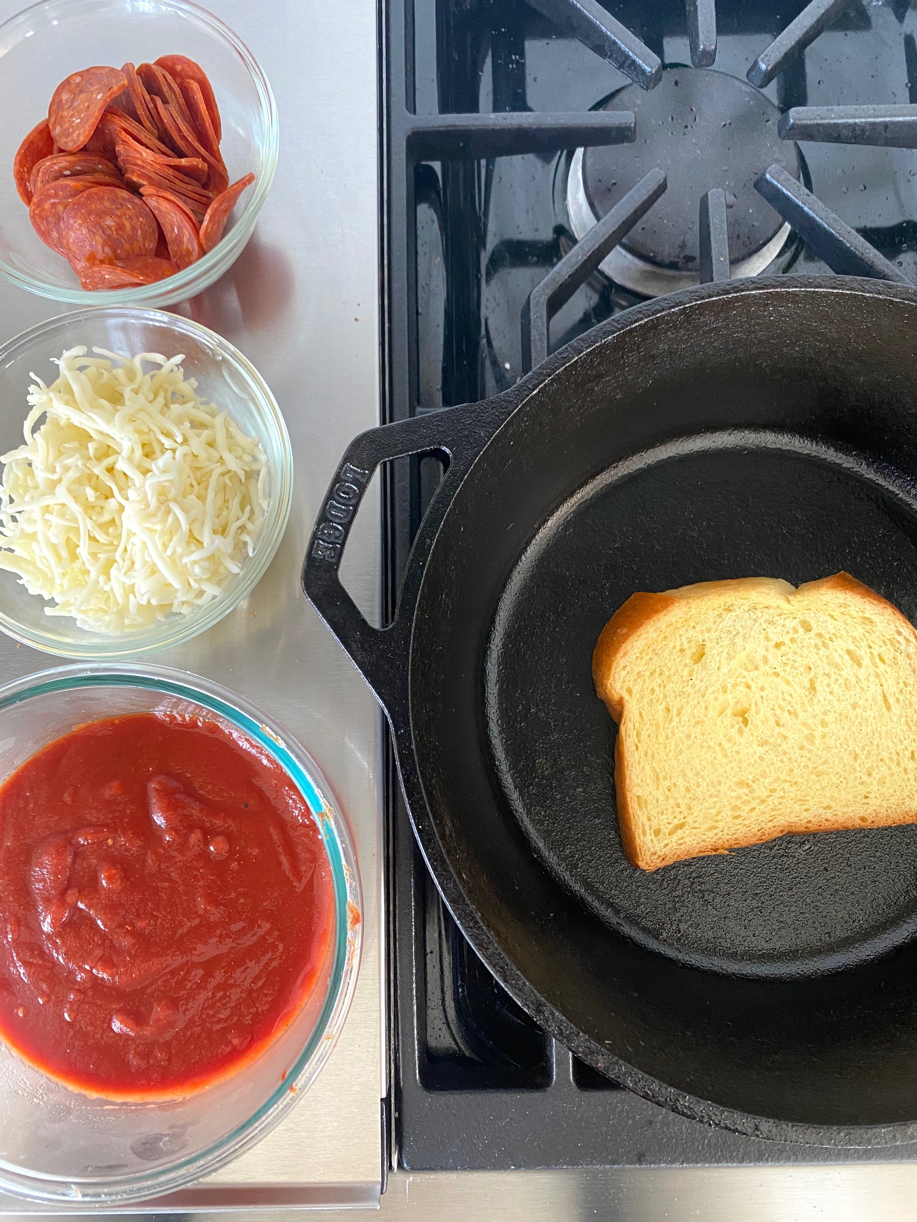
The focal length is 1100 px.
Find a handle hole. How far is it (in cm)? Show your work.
Location: (401, 526)
Edge pixels: (382, 626), (425, 451)
Apparent size = √((425 - 382)² + (626 - 451)²) = 180 px
Real size ≈ 7.0 cm
Depth = focal length × real size / apparent size = 1100 × 7.0 / 180 = 42.8 cm
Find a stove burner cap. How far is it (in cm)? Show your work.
Location: (694, 163)
Edge pixels: (623, 243), (757, 92)
Apparent size = √((757 - 623)² + (243 - 92)²) = 202 px
Real size ≈ 8.2 cm
Depth = focal length × real size / apparent size = 1100 × 8.2 / 202 = 44.7 cm
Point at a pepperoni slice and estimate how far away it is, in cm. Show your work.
Location: (124, 273)
Edge pixels: (80, 278), (175, 267)
Apparent size = √((175 - 80)² + (278 - 267)²) = 96 px
Real size ≈ 3.6 cm
Depth = focal length × real size / apparent size = 1100 × 3.6 / 96 = 41.2 cm
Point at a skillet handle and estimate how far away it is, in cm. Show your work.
Location: (344, 512)
Edge pixels: (351, 659), (432, 412)
Apparent size = √((432 - 351)² + (659 - 412)²) = 260 px
Real size ≈ 8.8 cm
Depth = focal length × real size / apparent size = 1100 × 8.8 / 260 = 37.2 cm
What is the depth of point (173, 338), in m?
0.424
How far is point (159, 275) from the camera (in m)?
0.412
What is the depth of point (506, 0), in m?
0.472
